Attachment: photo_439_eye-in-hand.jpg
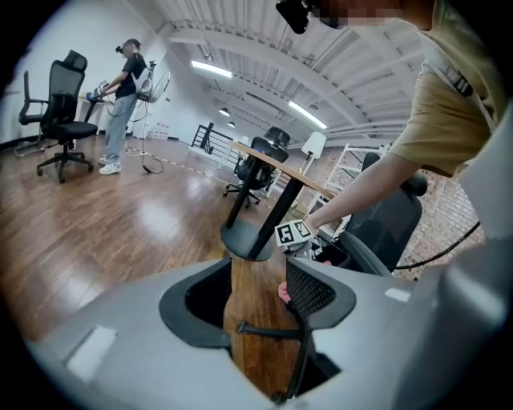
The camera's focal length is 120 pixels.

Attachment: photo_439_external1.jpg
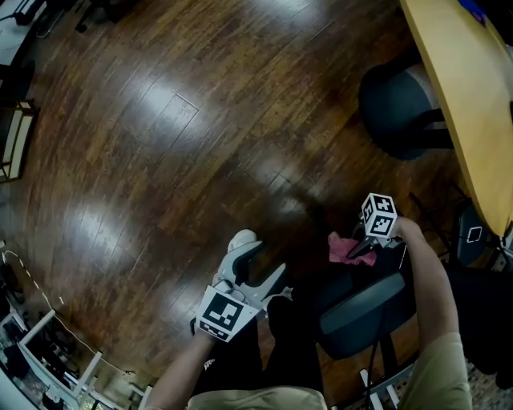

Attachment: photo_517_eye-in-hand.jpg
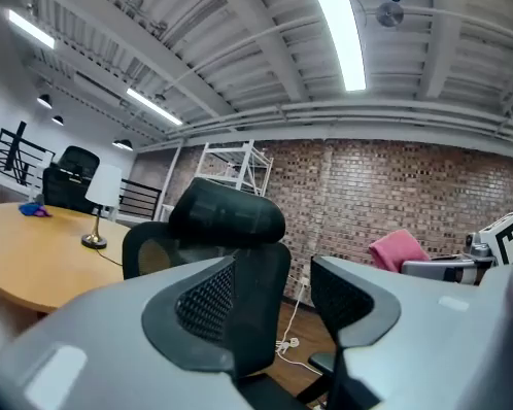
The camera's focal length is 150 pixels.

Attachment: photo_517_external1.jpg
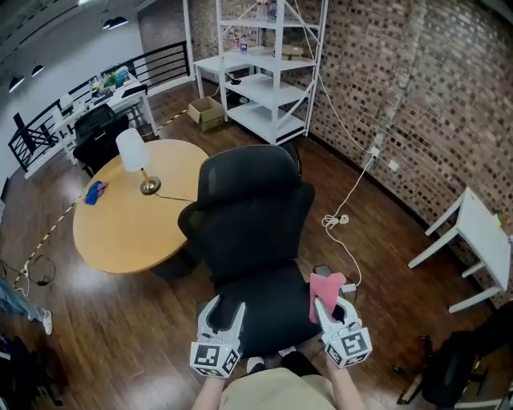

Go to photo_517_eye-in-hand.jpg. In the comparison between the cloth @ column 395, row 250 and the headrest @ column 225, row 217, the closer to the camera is the cloth.
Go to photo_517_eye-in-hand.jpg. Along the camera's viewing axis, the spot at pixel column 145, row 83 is 2.3 m out.
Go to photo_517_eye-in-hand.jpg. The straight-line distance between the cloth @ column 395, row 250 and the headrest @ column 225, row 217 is 0.4 m.
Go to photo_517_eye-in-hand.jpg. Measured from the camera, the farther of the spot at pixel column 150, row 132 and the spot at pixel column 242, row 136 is the spot at pixel column 150, row 132.
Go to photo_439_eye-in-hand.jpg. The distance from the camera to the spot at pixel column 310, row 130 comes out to 4.3 m.
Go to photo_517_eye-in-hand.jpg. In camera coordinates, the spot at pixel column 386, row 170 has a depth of 1.5 m.
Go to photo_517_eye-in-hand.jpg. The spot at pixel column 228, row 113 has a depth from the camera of 2.7 m.
